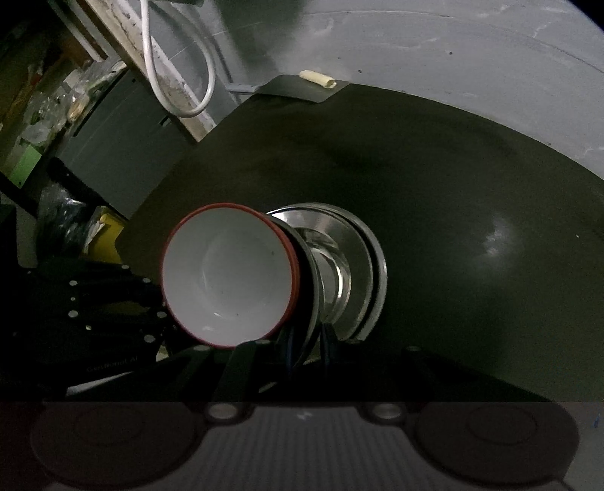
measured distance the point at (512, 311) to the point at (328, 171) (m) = 0.266
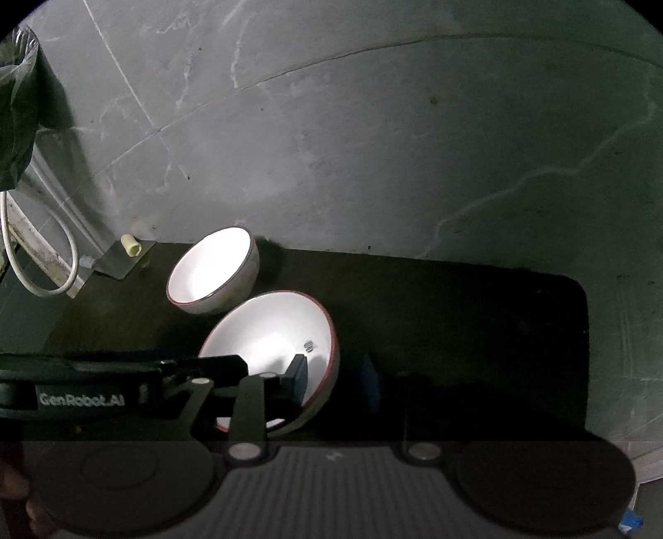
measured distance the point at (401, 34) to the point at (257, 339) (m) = 0.187
